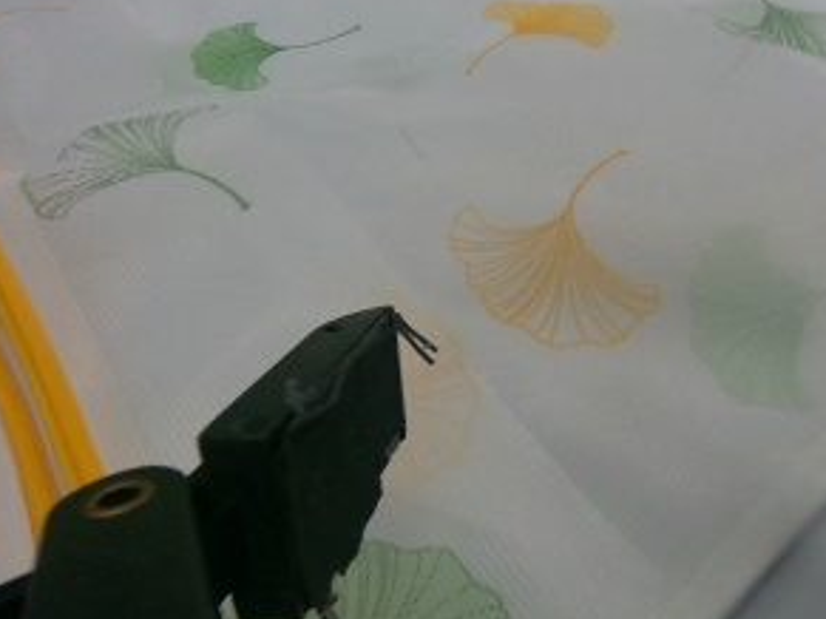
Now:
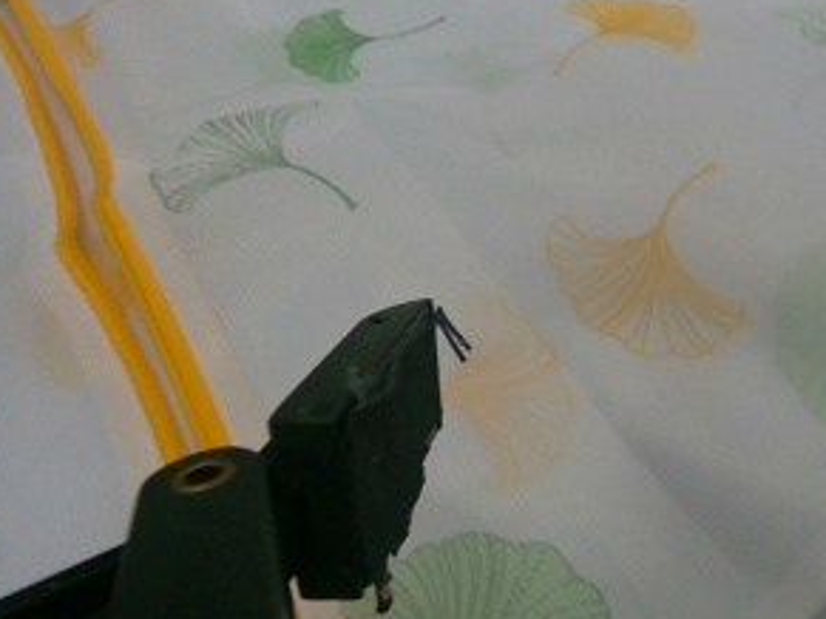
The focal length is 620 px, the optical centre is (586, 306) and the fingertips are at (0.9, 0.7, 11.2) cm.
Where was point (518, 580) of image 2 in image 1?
[410, 590]
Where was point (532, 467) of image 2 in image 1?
[430, 467]
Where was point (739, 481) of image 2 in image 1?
[653, 471]
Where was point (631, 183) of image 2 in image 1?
[540, 172]
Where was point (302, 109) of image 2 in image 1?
[197, 113]
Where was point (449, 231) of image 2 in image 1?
[349, 228]
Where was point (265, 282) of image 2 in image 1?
[145, 288]
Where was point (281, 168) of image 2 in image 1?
[171, 171]
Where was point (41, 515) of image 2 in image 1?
out of view
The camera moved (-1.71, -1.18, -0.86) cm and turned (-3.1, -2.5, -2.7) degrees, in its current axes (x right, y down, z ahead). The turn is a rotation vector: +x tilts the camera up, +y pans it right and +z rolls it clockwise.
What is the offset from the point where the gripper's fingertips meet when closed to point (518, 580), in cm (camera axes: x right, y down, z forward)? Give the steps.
In image 1: (410, 590)
Lens distortion: small
Without the rotation = (410, 590) rotated by (3.1, 2.5, 2.7) degrees = (431, 540)
Parallax in x = 431 − 518 = -87 px
Pixels from centre = 431 − 586 = -155 px
Depth = (focal length × move right − pixels from centre × move ahead) ÷ parallax = (620 × (-1.71) − (-155) × (-0.86)) ÷ (-87) = (-1060.2 − 133.3) ÷ (-87) = -1193.5 ÷ (-87) = 13.7 cm
Right of the camera = (x − centre x) × depth ÷ focal length = (518 − 586) × 13.7 ÷ 620 = -1.5 cm
Down from the camera = (y − centre y) × depth ÷ focal length = (580 − 306) × 13.7 ÷ 620 = 6.1 cm
From the fingertips = (right, down, depth) − fingertips = (-1.5, 6.1, 13.7) − (0.9, 0.7, 11.2) = (-2.4, 5.4, 2.5) cm
Would closing now pinch that exact spot? no
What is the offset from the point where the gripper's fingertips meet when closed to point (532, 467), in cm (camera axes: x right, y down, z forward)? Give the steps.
In image 1: (430, 467)
Lens distortion: small
Without the rotation = (430, 467) rotated by (3.1, 2.5, 2.7) degrees = (454, 424)
Parallax in x = 454 − 532 = -78 px
Pixels from centre = 454 − 586 = -132 px
Depth = (focal length × move right − pixels from centre × move ahead) ÷ parallax = (620 × (-1.71) − (-132) × (-0.86)) ÷ (-78) = (-1060.2 − 113.52) ÷ (-78) = -1173.72 ÷ (-78) = 15.0 cm
Right of the camera = (x − centre x) × depth ÷ focal length = (532 − 586) × 15.0 ÷ 620 = -1.3 cm
Down from the camera = (y − centre y) × depth ÷ focal length = (467 − 306) × 15.0 ÷ 620 = 3.9 cm
From the fingertips = (right, down, depth) − fingertips = (-1.3, 3.9, 15.0) − (0.9, 0.7, 11.2) = (-2.2, 3.2, 3.8) cm
Would closing now pinch that exact spot? no
